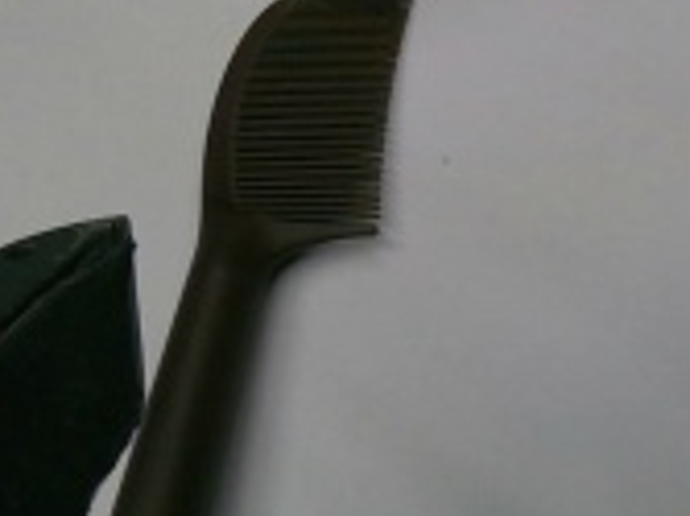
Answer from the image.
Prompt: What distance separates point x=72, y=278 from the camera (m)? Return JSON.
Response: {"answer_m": 0.081}

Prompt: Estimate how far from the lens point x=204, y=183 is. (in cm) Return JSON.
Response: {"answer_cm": 24.9}

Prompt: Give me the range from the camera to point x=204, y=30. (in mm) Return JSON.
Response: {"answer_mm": 296}

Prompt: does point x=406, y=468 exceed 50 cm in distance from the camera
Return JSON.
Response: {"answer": false}

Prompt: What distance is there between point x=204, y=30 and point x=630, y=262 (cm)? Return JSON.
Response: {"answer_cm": 16.1}

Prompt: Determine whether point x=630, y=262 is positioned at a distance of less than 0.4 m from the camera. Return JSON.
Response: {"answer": true}

